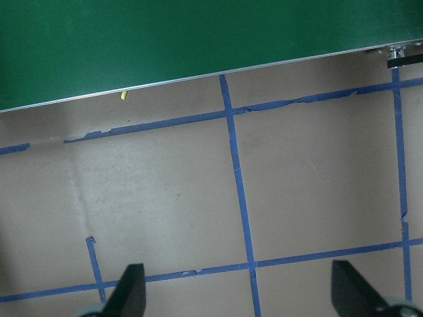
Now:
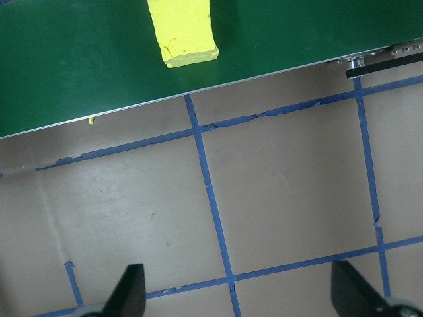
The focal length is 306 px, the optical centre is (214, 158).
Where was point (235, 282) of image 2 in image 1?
[256, 268]
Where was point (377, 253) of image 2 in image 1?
[401, 248]
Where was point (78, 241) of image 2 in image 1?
[101, 217]
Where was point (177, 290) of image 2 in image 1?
[197, 272]
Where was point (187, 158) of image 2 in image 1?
[217, 140]
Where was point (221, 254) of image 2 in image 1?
[244, 239]
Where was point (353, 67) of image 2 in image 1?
[395, 56]
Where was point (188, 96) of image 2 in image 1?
[223, 76]
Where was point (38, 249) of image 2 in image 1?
[60, 222]
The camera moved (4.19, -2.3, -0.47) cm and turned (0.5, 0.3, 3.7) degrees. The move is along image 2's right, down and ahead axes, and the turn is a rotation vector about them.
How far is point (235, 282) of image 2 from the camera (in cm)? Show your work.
In image 1: (256, 268)
Lens distortion: small
With the camera's turn undone = (256, 268) rotated by (-0.5, -0.3, -3.7) degrees = (262, 268)
Parallax in x = 262 - 235 = 27 px
Pixels from centre = 262 - 214 = 48 px
Depth = (focal length * move right - pixels from centre * move ahead) / parallax = (306 * 4.19 - 48 * (-0.47)) / 27 = (1282.14 - (-22.56)) / 27 = 1304.7 / 27 = 48.3 cm
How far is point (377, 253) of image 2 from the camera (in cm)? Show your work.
In image 1: (401, 248)
Lens distortion: small
With the camera's turn undone = (401, 248) rotated by (-0.5, -0.3, -3.7) degrees = (405, 238)
Parallax in x = 405 - 377 = 28 px
Pixels from centre = 405 - 214 = 191 px
Depth = (focal length * move right - pixels from centre * move ahead) / parallax = (306 * 4.19 - 191 * (-0.47)) / 28 = (1282.14 - (-89.77)) / 28 = 1371.91 / 28 = 49.0 cm
